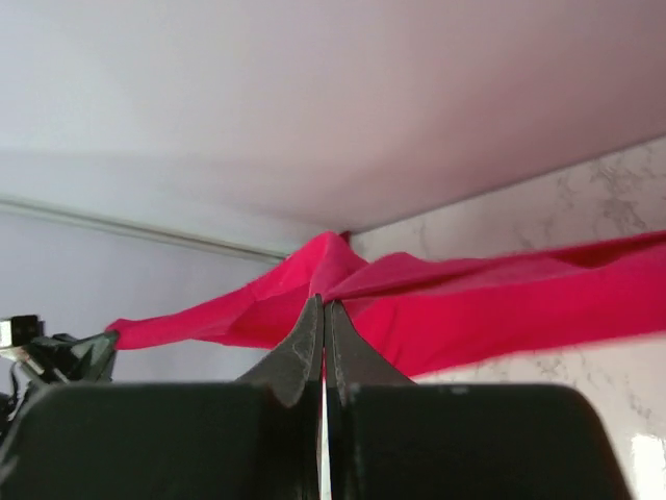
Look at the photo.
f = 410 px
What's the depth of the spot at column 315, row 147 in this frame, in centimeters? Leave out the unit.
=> 45.8
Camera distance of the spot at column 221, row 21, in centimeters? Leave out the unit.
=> 28.5
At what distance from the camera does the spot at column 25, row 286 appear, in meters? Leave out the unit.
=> 0.786
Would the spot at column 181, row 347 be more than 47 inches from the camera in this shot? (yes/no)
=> No.
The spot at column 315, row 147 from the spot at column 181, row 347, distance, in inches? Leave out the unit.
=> 25.9
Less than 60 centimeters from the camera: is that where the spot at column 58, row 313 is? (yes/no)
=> No.
